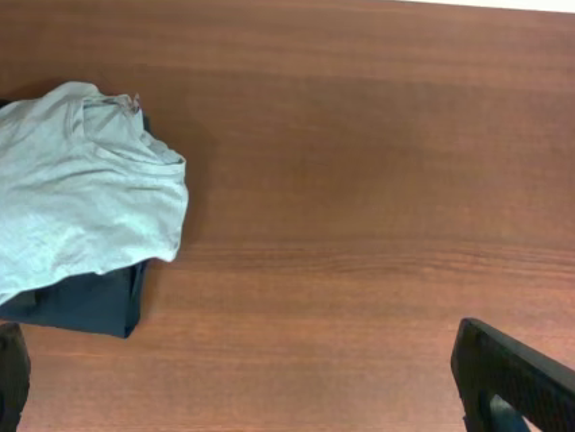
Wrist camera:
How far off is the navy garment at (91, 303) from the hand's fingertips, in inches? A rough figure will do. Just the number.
15
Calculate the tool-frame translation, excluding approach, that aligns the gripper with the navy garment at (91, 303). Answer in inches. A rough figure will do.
left by 6, down by 9
